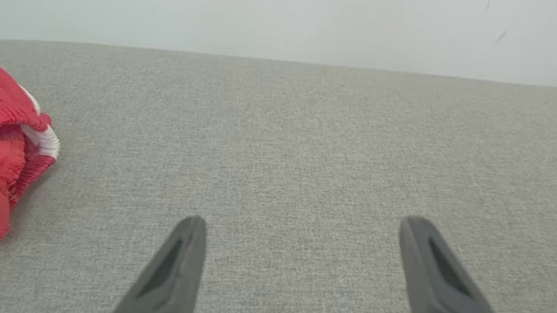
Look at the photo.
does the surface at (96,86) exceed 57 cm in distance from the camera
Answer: No
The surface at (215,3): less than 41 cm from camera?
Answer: No
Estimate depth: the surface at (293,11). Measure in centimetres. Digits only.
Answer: 60.4
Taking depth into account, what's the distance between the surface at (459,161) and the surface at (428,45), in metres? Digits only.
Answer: 0.355
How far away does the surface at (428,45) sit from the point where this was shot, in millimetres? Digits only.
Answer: 632
